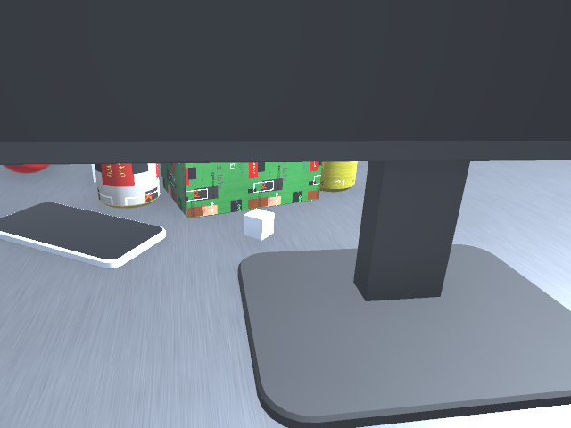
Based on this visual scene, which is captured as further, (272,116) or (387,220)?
(387,220)

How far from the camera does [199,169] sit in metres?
0.42

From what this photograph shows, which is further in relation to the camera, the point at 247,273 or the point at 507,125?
the point at 247,273

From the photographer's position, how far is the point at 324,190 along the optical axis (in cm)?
52.8

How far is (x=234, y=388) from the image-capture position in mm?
225

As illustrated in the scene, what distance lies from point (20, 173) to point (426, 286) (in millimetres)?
518

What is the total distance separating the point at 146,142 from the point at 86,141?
0.03m

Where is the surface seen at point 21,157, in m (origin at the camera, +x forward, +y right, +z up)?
(0.205, -0.131, 0.028)

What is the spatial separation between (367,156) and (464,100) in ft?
0.20

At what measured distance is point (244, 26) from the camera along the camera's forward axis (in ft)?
0.66

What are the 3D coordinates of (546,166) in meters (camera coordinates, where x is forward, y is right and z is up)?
(0.693, 0.415, 0.076)

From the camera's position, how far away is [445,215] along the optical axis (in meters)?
0.28

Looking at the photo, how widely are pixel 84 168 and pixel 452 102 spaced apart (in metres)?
0.50

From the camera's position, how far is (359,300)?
0.958 feet

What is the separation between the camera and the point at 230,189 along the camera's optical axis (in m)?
0.44

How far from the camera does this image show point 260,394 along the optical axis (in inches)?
8.38
